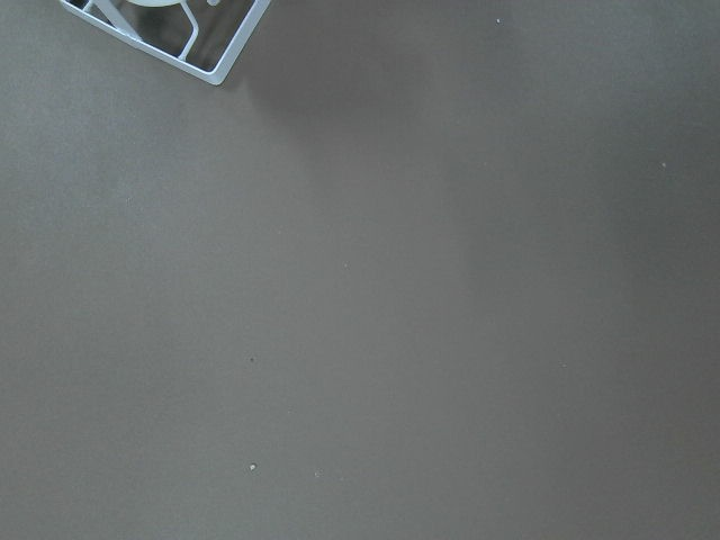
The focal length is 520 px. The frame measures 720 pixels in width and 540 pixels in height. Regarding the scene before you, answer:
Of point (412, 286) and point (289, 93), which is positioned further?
point (289, 93)

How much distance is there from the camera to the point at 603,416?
0.305 m

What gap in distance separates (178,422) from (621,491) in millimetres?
266

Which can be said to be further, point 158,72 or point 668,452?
point 158,72

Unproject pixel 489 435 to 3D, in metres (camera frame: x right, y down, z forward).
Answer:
(0.076, 0.096, 0.308)

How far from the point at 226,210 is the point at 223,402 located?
0.400 ft

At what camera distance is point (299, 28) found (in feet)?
1.169

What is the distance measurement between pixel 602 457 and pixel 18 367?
14.42 inches

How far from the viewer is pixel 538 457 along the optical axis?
30.5 cm

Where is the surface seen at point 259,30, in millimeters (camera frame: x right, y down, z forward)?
(-69, -166, 358)

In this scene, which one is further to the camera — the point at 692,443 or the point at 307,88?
the point at 307,88

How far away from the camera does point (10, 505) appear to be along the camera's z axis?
0.326m

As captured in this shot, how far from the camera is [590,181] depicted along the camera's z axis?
0.325m

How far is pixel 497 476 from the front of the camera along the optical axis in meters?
0.305

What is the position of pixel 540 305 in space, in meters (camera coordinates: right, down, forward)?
(0.109, 0.020, 0.317)

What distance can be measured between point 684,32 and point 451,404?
28.0cm

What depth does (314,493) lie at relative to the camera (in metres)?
0.312

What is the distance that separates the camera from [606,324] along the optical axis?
0.312 m

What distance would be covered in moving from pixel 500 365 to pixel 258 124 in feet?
0.719

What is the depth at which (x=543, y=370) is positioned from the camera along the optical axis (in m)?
0.311

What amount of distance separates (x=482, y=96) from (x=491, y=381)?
0.595 ft
